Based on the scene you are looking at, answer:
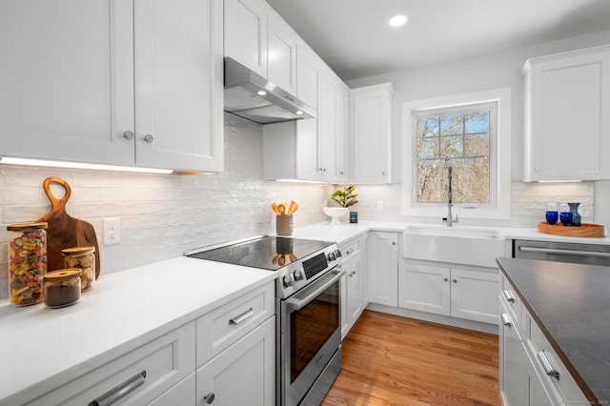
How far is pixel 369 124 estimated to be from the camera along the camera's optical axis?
129 inches

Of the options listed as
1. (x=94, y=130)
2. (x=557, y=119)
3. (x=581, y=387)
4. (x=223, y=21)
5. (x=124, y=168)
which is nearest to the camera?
(x=581, y=387)

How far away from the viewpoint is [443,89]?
3170 millimetres

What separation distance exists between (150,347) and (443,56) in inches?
139

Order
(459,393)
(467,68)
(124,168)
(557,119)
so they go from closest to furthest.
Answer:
(124,168) → (459,393) → (557,119) → (467,68)

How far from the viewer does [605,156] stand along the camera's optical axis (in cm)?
236

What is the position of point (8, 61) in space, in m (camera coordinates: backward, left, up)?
(-0.77, 0.80, 0.38)

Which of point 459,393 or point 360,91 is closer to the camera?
point 459,393

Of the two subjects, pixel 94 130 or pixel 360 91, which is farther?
pixel 360 91

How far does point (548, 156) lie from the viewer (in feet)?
8.24

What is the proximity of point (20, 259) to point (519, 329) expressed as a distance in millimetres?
1859

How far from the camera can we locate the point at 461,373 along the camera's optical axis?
79.0 inches

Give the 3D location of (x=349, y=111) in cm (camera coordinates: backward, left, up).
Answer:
(-334, -52, 107)

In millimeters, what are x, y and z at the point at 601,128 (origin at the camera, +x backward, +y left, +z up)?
(-2357, -2463, 621)

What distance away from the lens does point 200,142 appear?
4.50 ft

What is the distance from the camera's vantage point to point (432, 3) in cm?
219

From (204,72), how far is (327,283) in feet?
4.37

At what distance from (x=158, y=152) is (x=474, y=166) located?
10.4ft

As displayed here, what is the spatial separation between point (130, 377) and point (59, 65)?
0.94m

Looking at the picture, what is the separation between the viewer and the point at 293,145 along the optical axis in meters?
2.26

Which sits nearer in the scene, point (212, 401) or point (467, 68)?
point (212, 401)

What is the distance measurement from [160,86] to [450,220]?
2.86 m

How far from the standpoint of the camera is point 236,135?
2.10 metres
